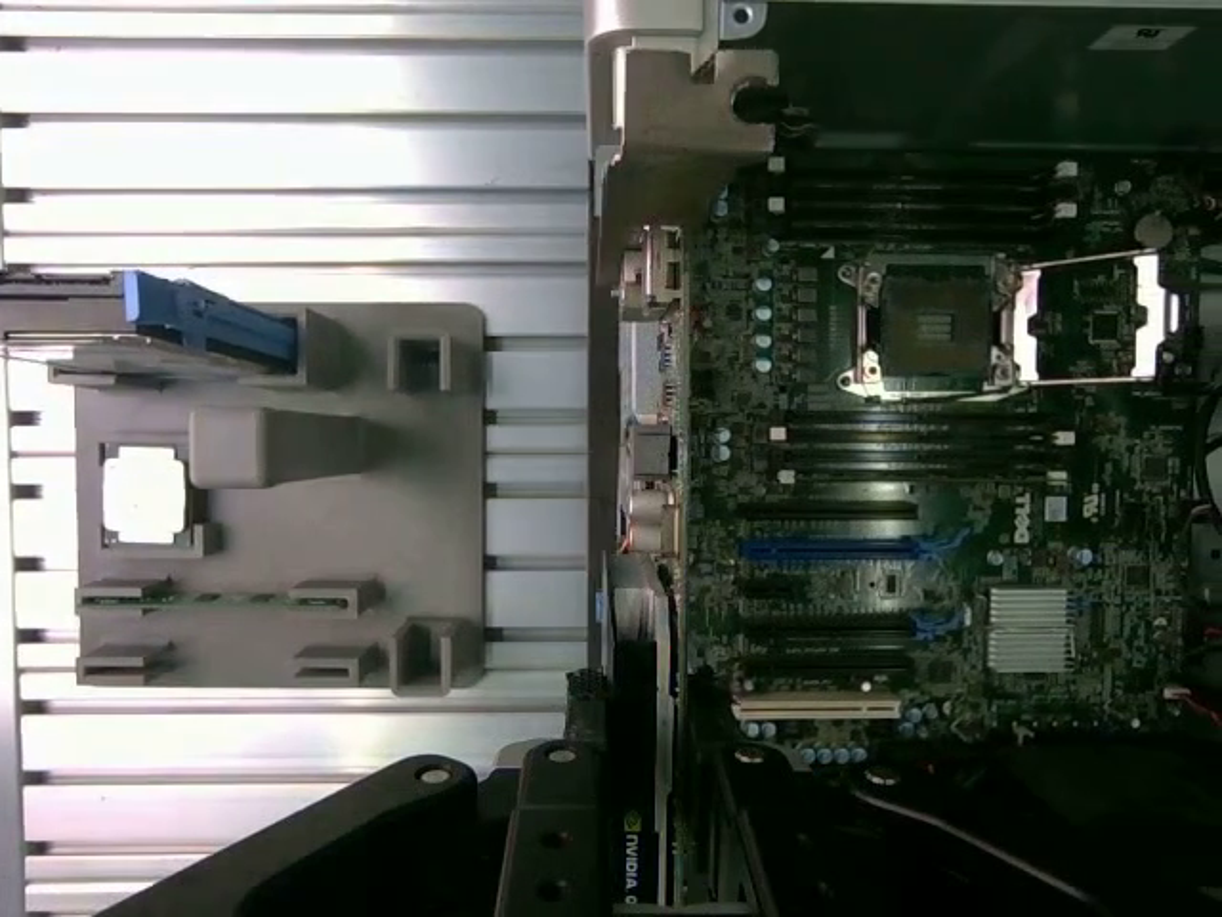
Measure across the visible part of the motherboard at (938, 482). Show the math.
Actual size ~ 30.6 cm
Opposite edges: (933, 740), (946, 158)
Size in pixels = sqrt((946 - 933)**2 + (740 - 158)**2) = 582 px
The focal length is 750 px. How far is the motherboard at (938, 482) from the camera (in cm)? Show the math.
Depth = focal length * actual size / size in pixels = 750 * 30.6 / 582 = 39.4 cm
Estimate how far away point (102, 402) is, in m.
0.40
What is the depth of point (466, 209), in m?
0.41
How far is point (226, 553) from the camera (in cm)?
40.6
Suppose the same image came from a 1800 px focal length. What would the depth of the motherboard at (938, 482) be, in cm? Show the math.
Depth = focal length * actual size / size in pixels = 1800 * 30.6 / 582 = 94.6 cm
